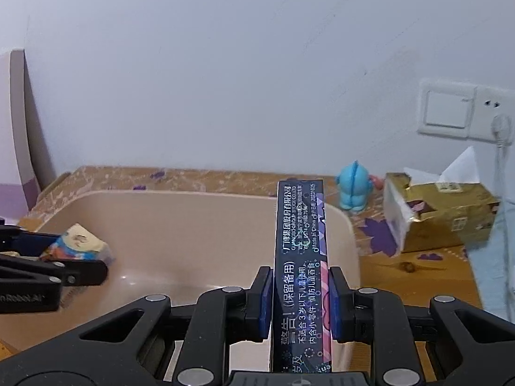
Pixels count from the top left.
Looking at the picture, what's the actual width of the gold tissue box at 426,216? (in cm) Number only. 8
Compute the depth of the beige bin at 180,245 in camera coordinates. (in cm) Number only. 36
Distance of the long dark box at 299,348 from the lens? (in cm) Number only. 11
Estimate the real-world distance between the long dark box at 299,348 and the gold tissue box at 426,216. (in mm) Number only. 320
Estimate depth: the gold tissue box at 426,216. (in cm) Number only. 39
